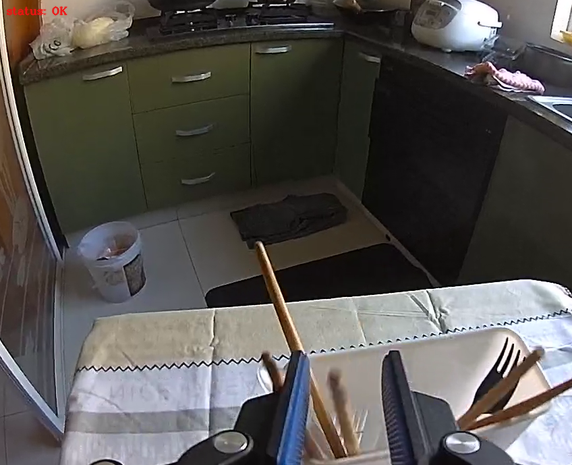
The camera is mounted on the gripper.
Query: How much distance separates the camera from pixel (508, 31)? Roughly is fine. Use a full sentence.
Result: By my estimate, pixel (508, 31) is 1.4 m from the camera.
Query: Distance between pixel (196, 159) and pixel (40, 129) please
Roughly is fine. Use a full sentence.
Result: A straight line from pixel (196, 159) to pixel (40, 129) would be 0.7 m long.
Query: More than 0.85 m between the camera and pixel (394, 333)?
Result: no
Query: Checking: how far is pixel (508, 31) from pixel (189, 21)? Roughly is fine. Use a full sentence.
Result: From pixel (508, 31) to pixel (189, 21) it is 1.3 m.
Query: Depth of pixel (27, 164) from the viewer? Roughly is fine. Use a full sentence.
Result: Pixel (27, 164) lies at roughly 1.3 m from the camera.
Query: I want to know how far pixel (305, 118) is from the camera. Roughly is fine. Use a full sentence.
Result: Pixel (305, 118) sits 1.8 m from the camera.
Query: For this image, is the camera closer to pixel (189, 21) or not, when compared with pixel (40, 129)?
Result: no
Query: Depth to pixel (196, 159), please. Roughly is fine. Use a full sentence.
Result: Pixel (196, 159) appears at a camera distance of 1.7 m.
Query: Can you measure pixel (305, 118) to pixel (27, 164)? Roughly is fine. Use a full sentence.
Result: A straight line from pixel (305, 118) to pixel (27, 164) would be 1.2 m long.
